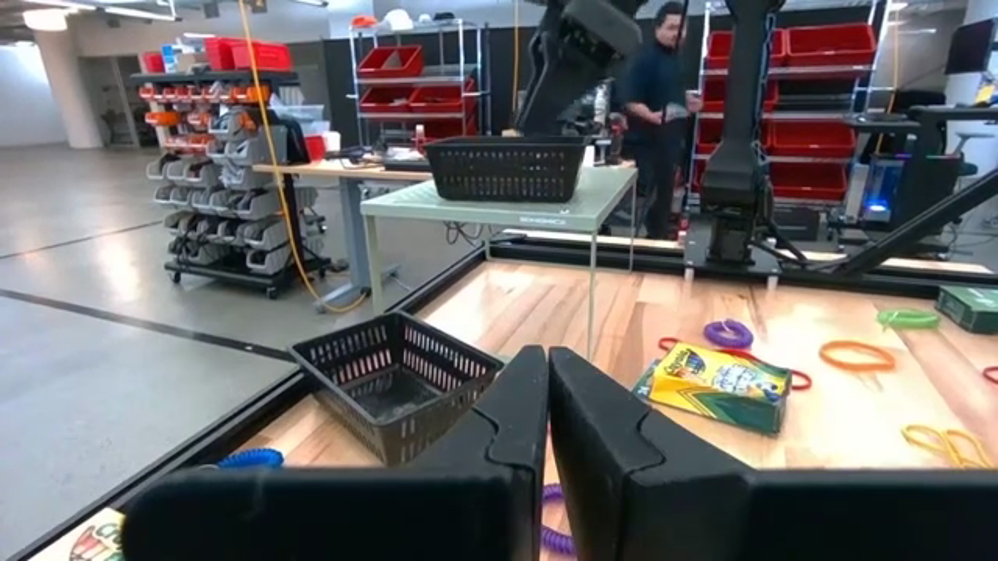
Check this for me: is the black basket seen at (x=490, y=169) narrower than 0.03 meters? Return a boolean.
Answer:
false
Left or right: which way does the yellow-green crayon box seen at (x=722, y=387) travel to reach the black basket seen at (x=490, y=169) in this shot?
Answer:
left
In the photo, is the black basket seen at (x=490, y=169) further right or further left than the purple coil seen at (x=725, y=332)?
Answer:
left
To reach the black basket seen at (x=490, y=169), which vertical direction in the picture must the purple coil travel?
Answer:
up
Tell me whether the black basket seen at (x=490, y=169) needs to go down or up in the image to reach the yellow-green crayon box seen at (x=722, y=387).
Answer:
down
